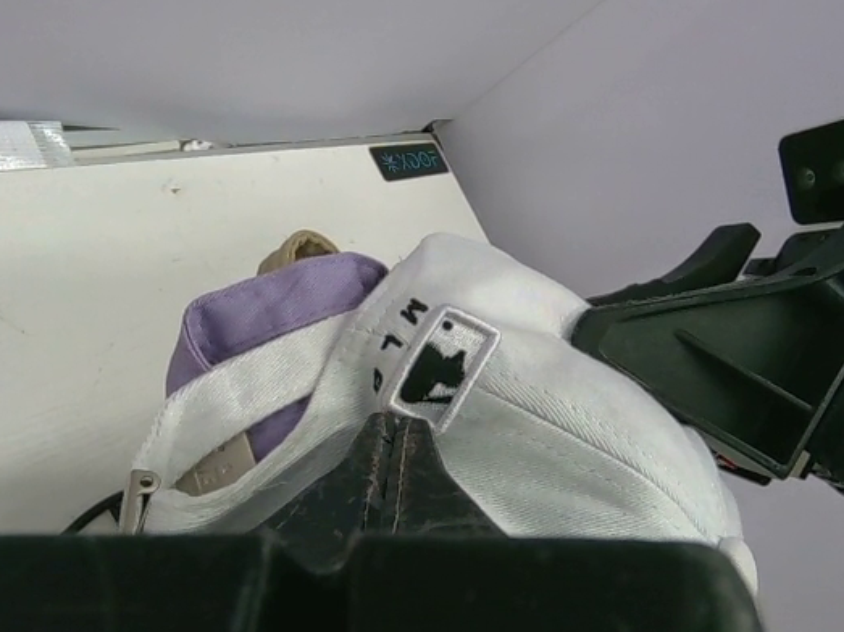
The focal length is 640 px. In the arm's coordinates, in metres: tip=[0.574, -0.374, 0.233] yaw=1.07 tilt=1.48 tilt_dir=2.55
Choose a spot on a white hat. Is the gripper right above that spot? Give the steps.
White hat: pixel (557, 444)
Where the gripper would land: (81, 579)
Error right in the image ~ 0.023 m
Error up in the image ~ -0.005 m (measured in the arm's xy plane; from this camera angle, the point appears above the landing spot)
Image right, in the arm's axes = (cos(yaw), sin(yaw)) = (cos(1.07), sin(1.07)) = (0.480, 0.877)
Image up, in the arm's axes = (-sin(yaw), cos(yaw)) = (-0.877, 0.480)
Move = error right * image right + error up * image up = 0.023 * (0.480, 0.877) + (-0.005) * (-0.877, 0.480) = (0.015, 0.018) m
New position = tip + move = (0.574, -0.374) + (0.015, 0.018) = (0.589, -0.356) m
Length of the move = sqrt(0.015**2 + 0.018**2) = 0.023 m
Lined up (within 0.02 m)? 0.023 >= 0.02, so no
